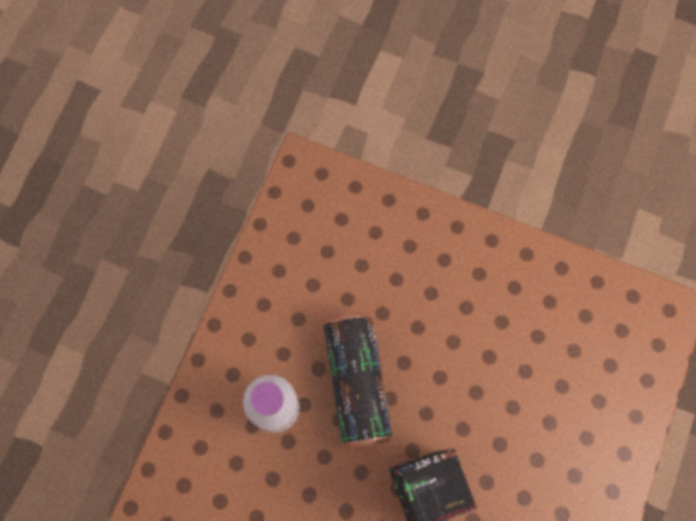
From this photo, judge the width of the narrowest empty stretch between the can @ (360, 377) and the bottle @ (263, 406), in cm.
4 centimetres.
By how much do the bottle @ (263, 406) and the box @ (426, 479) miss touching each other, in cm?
11 centimetres.
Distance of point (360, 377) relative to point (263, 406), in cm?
13 centimetres.
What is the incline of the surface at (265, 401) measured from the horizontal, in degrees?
1°.
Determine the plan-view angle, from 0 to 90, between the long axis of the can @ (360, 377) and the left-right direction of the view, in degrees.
81°.
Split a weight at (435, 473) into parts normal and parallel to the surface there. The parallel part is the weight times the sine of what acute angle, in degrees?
0°.
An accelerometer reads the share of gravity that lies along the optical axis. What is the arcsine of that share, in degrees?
76°.
